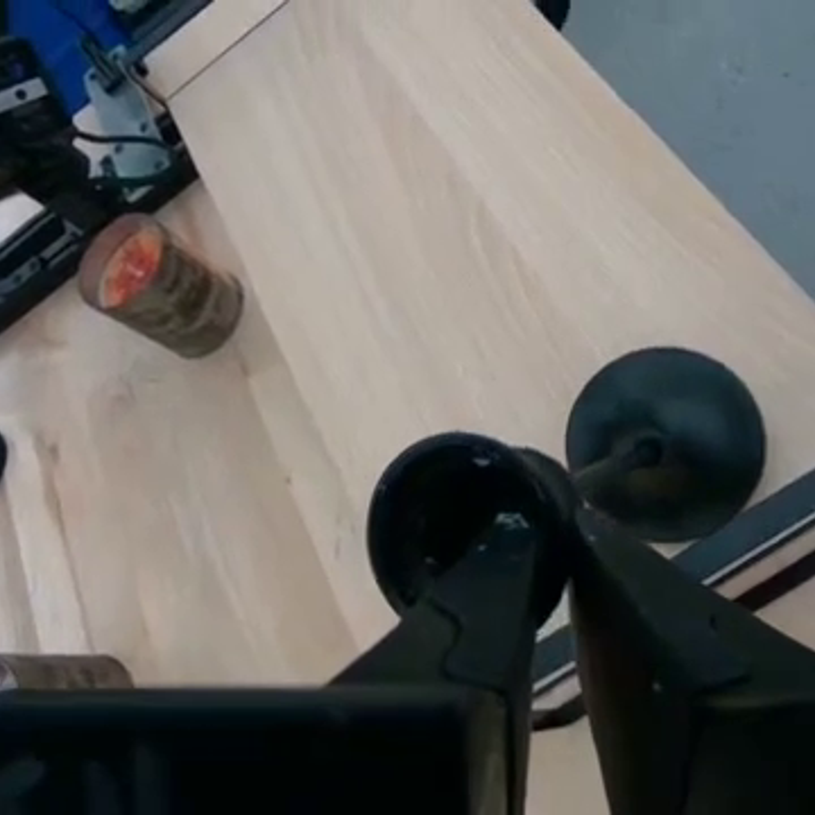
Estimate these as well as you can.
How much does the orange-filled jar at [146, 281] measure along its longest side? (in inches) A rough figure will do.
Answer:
5 inches
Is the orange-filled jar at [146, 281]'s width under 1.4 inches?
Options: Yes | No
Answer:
No
